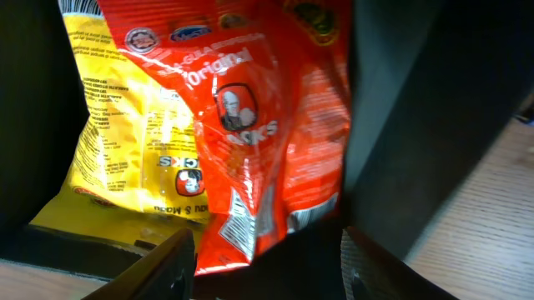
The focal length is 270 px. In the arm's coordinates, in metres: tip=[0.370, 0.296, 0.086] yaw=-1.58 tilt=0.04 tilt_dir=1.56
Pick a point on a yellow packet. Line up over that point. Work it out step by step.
Yellow packet: pixel (136, 169)
Spot straight below the gripper: (267, 197)
Offset right in the picture ~ -0.070 m
Offset up in the picture ~ 0.002 m
Picture right, in the arm's axes = (cos(yaw), sin(yaw)) = (cos(-1.58), sin(-1.58)) = (-0.009, -1.000)
Picture up, in the arm's axes = (-sin(yaw), cos(yaw)) = (1.000, -0.009)
Move = offset right * picture right + offset up * picture up = -0.070 * (-0.009, -1.000) + 0.002 * (1.000, -0.009) = (0.003, 0.070) m
New position = tip + move = (0.370, 0.296) + (0.003, 0.070) = (0.373, 0.366) m
Length of the move = sqrt(0.003**2 + 0.070**2) = 0.070 m
Lined up before moving (within 0.02 m)? 0.070 >= 0.02, so no
